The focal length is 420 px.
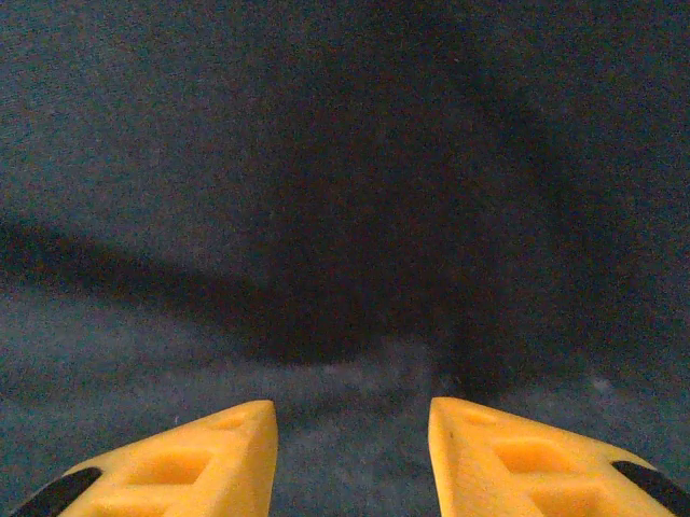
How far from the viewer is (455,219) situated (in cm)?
9.9

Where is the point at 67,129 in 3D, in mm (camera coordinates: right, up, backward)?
(-72, 33, -107)

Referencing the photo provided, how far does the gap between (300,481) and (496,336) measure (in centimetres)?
6.9

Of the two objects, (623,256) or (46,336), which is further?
(46,336)

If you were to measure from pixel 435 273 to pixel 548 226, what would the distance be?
1.09 inches

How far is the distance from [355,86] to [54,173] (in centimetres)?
8.2

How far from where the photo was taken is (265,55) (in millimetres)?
97

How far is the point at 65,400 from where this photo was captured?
0.124 meters

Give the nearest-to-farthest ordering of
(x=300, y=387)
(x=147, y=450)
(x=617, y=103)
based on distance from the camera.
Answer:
(x=147, y=450) → (x=617, y=103) → (x=300, y=387)

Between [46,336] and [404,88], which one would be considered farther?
[46,336]

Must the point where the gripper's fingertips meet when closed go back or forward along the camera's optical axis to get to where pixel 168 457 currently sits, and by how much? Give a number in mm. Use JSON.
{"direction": "back", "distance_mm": 23}

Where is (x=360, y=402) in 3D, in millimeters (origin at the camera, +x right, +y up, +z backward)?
(3, -38, -111)

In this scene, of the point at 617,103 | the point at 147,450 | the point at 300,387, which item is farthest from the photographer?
the point at 300,387

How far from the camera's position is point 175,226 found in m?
0.108

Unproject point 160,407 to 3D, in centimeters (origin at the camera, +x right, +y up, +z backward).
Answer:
(-5.4, -4.3, -12.0)

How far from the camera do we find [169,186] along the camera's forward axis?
0.107m

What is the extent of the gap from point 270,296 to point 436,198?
48 mm

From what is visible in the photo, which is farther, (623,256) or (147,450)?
(623,256)

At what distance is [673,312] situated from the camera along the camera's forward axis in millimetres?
96

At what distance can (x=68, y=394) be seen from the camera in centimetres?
12.4

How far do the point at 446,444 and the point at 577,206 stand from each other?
2.34 inches

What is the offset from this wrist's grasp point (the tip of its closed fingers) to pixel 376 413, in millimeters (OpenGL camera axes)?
(6, -5, -18)

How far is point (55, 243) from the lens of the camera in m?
0.114

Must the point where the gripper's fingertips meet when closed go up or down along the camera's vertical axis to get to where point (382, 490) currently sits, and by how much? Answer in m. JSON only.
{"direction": "down", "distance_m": 0.029}

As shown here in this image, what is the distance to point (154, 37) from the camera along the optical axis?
0.327 feet

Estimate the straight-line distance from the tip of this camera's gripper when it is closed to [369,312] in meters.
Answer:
0.026

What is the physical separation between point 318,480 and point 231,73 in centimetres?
11.0
